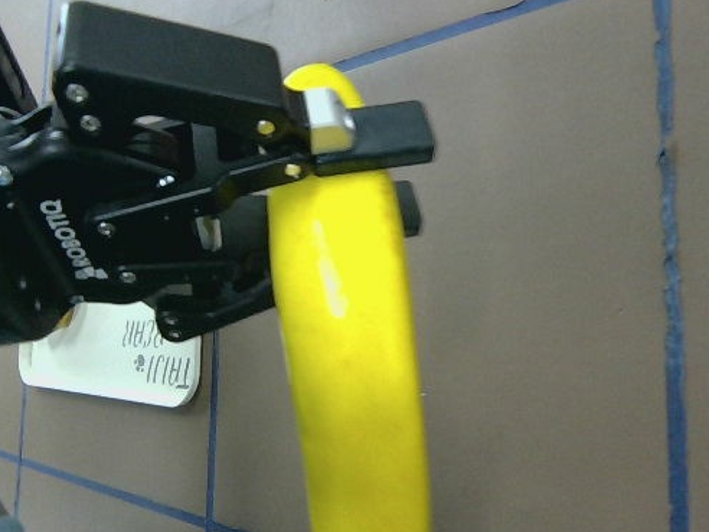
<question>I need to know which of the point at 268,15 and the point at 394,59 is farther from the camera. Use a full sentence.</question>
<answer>Between the point at 268,15 and the point at 394,59, the object deeper in the scene is the point at 268,15.</answer>
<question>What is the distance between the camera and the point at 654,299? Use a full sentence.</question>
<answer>Along the camera's viewing axis, the point at 654,299 is 38.5 centimetres out.</answer>
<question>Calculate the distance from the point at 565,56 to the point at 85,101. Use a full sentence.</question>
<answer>The actual distance between the point at 565,56 and the point at 85,101 is close to 33.3 centimetres.</answer>
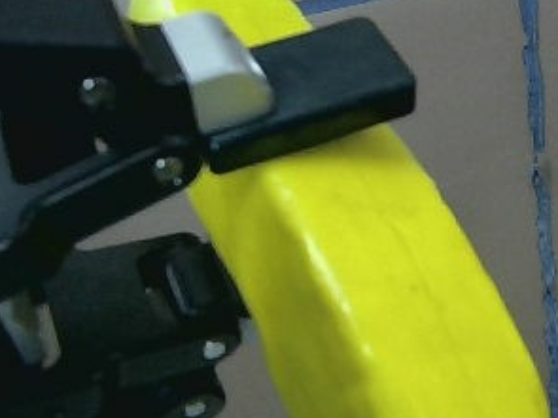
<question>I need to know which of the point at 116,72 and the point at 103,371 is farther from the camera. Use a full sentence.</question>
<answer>Between the point at 116,72 and the point at 103,371, the object deeper in the scene is the point at 103,371.</answer>
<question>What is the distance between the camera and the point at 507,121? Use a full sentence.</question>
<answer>Along the camera's viewing axis, the point at 507,121 is 44.0 centimetres out.</answer>
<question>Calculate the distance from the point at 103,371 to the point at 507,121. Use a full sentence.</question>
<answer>The actual distance between the point at 103,371 and the point at 507,121 is close to 31.5 centimetres.</answer>
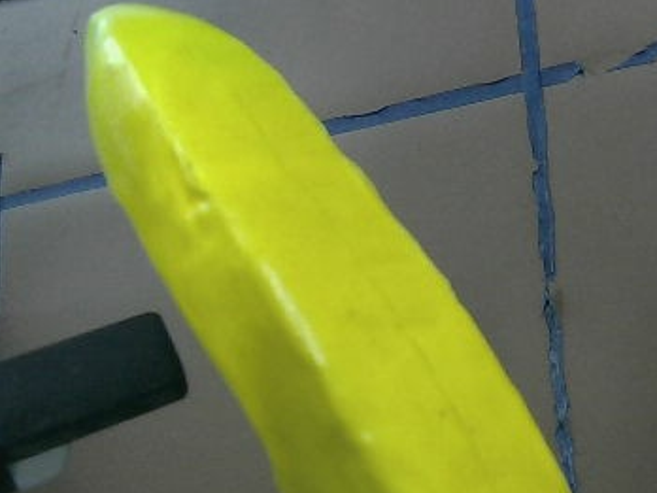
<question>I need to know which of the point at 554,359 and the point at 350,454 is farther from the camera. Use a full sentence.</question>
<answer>Between the point at 554,359 and the point at 350,454, the object deeper in the scene is the point at 554,359.</answer>
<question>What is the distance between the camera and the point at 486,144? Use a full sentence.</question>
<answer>Along the camera's viewing axis, the point at 486,144 is 45.0 centimetres out.</answer>
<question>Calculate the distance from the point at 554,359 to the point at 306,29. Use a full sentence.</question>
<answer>The actual distance between the point at 554,359 and the point at 306,29 is close to 24.6 centimetres.</answer>
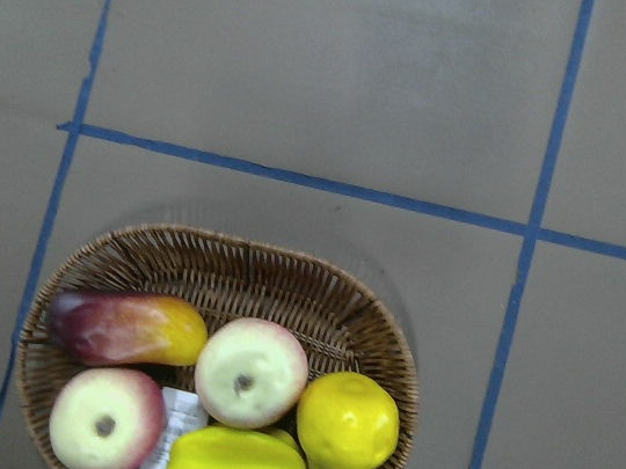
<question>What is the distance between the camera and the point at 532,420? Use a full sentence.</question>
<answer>Along the camera's viewing axis, the point at 532,420 is 42.1 centimetres out.</answer>
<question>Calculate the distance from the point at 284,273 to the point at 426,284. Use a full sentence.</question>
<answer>The actual distance between the point at 284,273 and the point at 426,284 is close to 11.6 centimetres.</answer>
